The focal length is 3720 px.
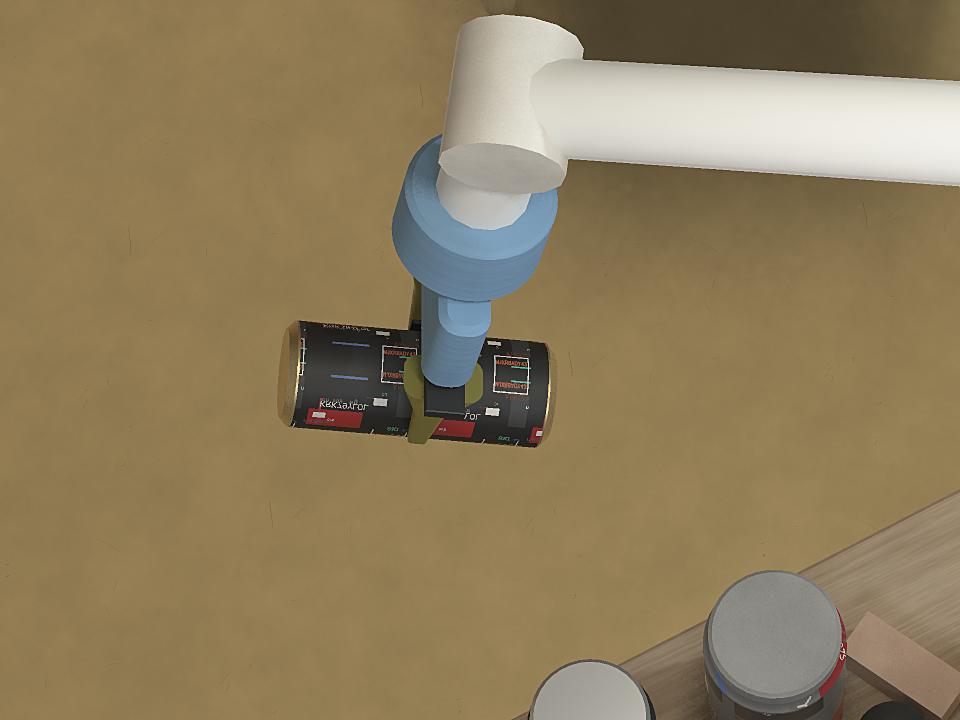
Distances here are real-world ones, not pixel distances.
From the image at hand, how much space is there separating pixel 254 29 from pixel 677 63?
1.185 ft

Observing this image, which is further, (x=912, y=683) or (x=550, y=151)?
(x=912, y=683)

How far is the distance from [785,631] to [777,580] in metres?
0.027

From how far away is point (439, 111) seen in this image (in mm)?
3126

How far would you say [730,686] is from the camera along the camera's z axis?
6.095 ft

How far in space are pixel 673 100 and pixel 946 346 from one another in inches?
57.80

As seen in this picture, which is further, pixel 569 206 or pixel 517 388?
pixel 569 206

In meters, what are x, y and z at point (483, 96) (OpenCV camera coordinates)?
(0.002, -0.114, 1.615)

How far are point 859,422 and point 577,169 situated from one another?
1.054 ft

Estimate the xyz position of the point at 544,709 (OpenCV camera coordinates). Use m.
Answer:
(0.032, 0.176, 1.876)

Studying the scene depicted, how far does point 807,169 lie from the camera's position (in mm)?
1570

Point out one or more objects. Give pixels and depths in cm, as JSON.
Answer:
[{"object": "jar", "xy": [775, 651], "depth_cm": 185.1}]

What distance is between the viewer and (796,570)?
2.965m

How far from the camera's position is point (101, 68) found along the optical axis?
10.379ft

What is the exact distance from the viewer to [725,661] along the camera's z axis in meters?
1.851

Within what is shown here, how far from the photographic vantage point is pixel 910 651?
6.437ft

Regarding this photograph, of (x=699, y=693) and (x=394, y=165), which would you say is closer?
(x=699, y=693)

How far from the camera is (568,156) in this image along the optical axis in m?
1.624
